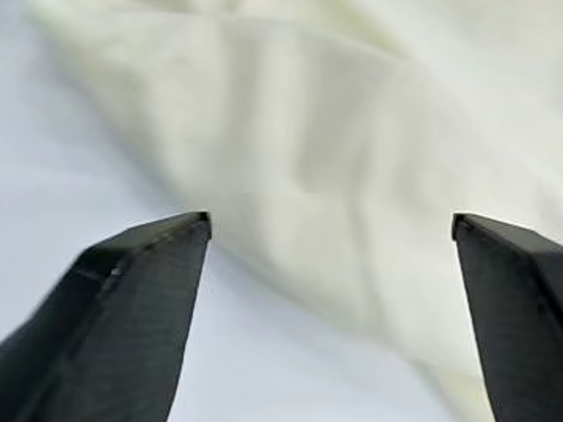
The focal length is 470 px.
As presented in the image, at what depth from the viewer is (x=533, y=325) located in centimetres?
6.4

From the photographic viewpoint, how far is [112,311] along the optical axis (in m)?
0.07

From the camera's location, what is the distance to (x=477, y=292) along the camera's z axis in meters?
0.09

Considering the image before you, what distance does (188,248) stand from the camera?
96mm

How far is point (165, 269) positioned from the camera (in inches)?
3.37

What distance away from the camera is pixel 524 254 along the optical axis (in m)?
0.07

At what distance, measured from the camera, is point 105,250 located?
0.08m

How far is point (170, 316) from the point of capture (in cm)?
8.9

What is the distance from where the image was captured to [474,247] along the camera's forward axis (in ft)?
0.29
